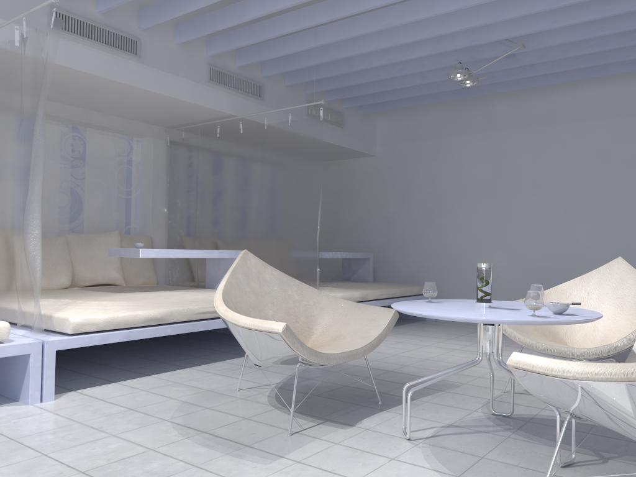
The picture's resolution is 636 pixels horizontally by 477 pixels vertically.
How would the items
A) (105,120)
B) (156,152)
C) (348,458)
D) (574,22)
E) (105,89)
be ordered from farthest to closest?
(156,152), (105,120), (105,89), (574,22), (348,458)

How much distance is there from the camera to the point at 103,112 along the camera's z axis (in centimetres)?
507

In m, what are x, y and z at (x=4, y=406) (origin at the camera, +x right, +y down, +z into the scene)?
(-1.48, 0.79, 2.59)

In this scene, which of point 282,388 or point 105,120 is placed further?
point 105,120

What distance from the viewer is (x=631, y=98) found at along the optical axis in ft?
17.7

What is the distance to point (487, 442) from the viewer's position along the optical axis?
7.28 ft

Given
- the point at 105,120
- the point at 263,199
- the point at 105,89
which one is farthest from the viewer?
the point at 105,120

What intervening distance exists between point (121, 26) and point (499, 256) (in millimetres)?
4410

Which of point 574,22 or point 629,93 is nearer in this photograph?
point 574,22

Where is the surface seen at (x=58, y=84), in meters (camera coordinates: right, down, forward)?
(-2.00, -1.18, 4.24)

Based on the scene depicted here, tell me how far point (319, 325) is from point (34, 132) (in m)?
1.72

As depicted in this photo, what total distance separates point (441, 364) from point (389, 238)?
11.0 feet

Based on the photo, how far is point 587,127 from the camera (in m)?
5.64

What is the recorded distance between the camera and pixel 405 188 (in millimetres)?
6865

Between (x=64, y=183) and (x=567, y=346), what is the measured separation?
4.35 m

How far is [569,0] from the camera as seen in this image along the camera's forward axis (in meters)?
3.70

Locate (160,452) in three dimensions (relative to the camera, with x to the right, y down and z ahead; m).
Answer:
(-0.58, 0.79, 2.04)

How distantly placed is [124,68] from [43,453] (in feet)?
9.94

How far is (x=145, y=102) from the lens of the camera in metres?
4.70

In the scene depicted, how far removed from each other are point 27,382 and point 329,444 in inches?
59.6

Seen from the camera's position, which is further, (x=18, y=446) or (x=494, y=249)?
(x=494, y=249)

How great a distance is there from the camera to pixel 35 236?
9.00 feet

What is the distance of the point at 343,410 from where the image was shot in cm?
262
